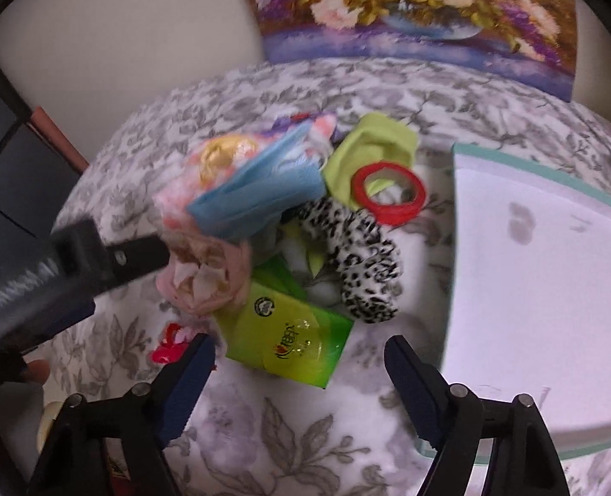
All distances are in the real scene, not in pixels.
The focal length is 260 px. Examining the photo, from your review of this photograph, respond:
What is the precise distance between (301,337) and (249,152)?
123 millimetres

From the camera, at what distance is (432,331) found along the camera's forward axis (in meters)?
0.15

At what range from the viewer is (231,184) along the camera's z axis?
5.54 inches

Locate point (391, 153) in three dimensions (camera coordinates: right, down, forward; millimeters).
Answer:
(76, -84, 210)

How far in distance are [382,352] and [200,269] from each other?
12.7 cm

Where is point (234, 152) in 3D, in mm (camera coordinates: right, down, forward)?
(-48, -66, 165)

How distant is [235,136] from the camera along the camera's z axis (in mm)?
166

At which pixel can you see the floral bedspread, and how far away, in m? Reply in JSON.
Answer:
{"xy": [292, 445], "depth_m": 0.137}

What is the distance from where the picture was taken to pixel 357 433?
0.13 meters

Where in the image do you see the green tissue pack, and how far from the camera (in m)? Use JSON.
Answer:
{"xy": [287, 340], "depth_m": 0.139}

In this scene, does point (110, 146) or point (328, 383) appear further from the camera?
point (110, 146)

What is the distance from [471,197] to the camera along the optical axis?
7.40 inches

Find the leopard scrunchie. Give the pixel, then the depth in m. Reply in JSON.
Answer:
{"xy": [359, 259], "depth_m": 0.135}

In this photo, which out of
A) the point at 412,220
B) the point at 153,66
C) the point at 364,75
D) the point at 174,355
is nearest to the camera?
the point at 174,355

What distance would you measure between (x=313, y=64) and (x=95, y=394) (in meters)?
0.59

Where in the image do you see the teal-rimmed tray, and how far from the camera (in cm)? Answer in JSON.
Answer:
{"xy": [503, 158], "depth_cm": 17.4}

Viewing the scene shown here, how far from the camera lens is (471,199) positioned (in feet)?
0.61

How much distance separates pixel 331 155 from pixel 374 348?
0.14 m

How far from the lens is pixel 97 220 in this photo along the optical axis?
1.121ft

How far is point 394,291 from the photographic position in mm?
174

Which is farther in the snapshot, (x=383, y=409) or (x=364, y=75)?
(x=364, y=75)
